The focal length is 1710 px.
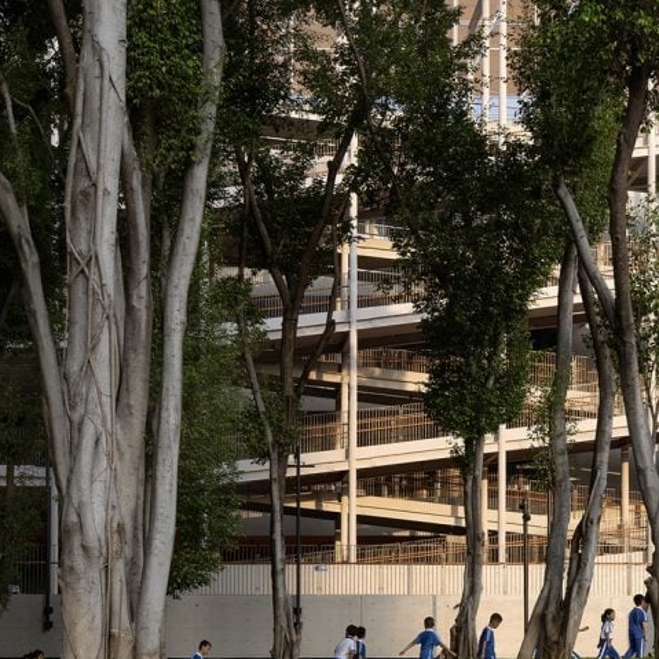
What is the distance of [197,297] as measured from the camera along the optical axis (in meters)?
28.5

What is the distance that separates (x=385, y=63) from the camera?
25.6 metres

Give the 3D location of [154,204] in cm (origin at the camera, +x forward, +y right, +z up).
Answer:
(2056, -210, 151)

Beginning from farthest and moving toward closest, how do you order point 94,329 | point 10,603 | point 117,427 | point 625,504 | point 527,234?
point 625,504
point 10,603
point 527,234
point 117,427
point 94,329

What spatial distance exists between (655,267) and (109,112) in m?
11.7

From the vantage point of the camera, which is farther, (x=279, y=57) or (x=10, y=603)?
(x=10, y=603)

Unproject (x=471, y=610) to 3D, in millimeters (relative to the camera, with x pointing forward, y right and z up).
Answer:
(26674, 2201, -4351)

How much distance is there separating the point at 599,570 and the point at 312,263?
13.1m

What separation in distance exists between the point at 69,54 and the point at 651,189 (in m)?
22.9

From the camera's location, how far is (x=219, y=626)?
37.6 m

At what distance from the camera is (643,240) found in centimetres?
2438

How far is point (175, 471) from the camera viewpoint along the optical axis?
17.9 meters

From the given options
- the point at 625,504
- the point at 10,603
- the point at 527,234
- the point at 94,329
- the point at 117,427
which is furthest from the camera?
the point at 625,504

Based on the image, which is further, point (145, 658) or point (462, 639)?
point (462, 639)

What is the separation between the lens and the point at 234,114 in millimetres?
24372

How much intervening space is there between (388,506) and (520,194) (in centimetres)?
2176

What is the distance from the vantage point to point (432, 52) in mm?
26024

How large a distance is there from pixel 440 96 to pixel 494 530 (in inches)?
839

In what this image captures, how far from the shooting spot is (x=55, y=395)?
14705 mm

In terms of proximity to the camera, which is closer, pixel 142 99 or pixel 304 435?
pixel 142 99

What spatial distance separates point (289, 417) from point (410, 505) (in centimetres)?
1944

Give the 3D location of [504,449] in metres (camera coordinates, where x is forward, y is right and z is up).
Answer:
(44.47, 4.54, -3.11)

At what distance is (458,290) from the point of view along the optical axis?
26374mm
